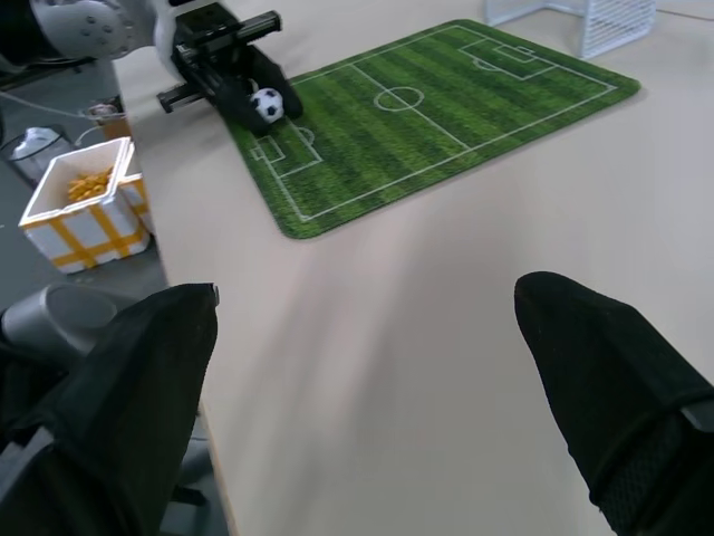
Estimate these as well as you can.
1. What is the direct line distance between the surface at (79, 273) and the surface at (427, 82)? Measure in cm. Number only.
145.1
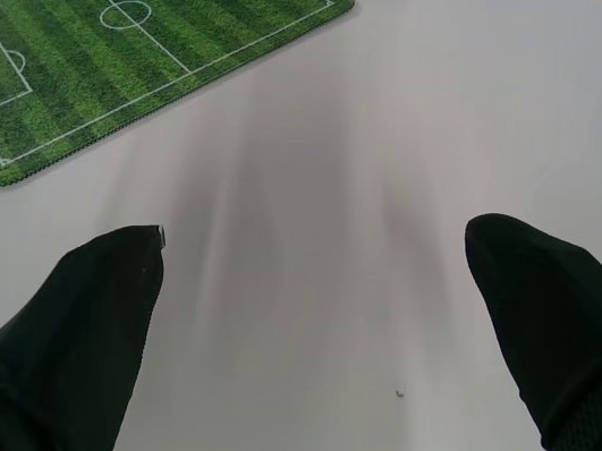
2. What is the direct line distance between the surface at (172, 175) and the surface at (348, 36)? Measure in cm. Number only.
13.2
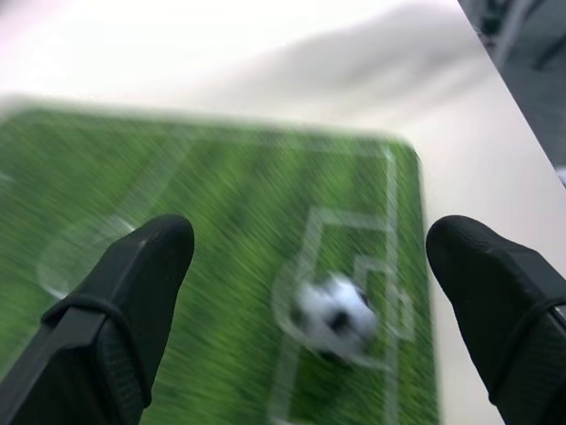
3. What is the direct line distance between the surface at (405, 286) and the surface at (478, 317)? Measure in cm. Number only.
5.5
